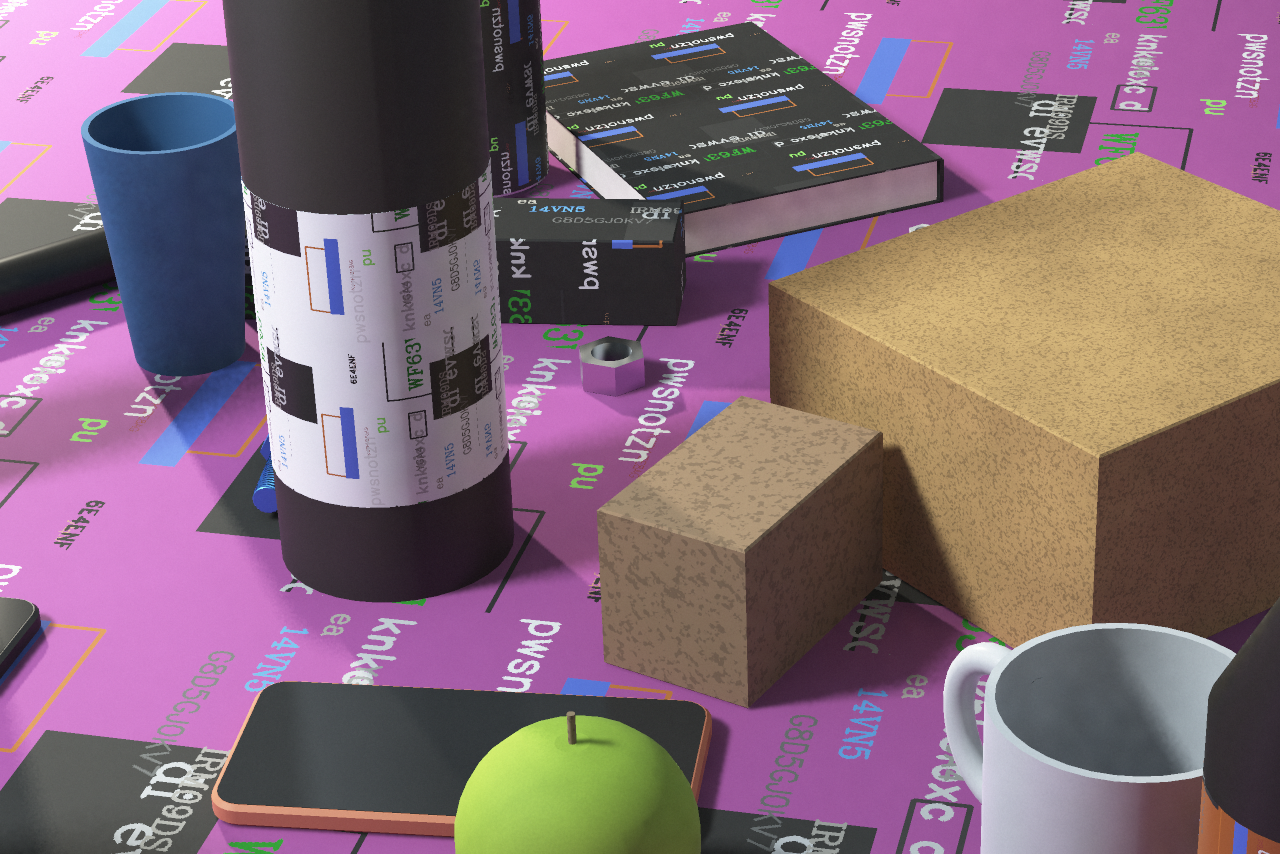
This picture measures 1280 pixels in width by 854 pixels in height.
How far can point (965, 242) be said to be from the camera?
110.6cm

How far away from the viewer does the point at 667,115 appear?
1.42 meters

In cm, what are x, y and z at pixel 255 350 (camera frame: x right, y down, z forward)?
(-16.5, -3.3, 125.7)

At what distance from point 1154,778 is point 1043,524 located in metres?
0.19

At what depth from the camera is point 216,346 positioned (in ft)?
4.05

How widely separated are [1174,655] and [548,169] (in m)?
0.60

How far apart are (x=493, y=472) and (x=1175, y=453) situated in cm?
25.1

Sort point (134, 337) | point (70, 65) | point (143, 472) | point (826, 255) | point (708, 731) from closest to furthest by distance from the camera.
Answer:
point (708, 731) < point (143, 472) < point (134, 337) < point (826, 255) < point (70, 65)

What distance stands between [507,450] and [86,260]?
0.30 m

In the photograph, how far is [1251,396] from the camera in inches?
39.08

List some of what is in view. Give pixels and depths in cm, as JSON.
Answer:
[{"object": "book", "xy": [731, 137], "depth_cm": 138.8}]

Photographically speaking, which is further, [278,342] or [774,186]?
[774,186]

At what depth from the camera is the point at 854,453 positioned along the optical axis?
102.7 centimetres

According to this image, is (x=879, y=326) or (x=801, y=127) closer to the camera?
(x=879, y=326)

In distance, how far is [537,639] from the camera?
1045 mm

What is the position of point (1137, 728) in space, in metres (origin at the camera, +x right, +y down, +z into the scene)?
(0.152, 0.092, 0.894)

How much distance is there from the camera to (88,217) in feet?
4.55

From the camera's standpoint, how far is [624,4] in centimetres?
162.0
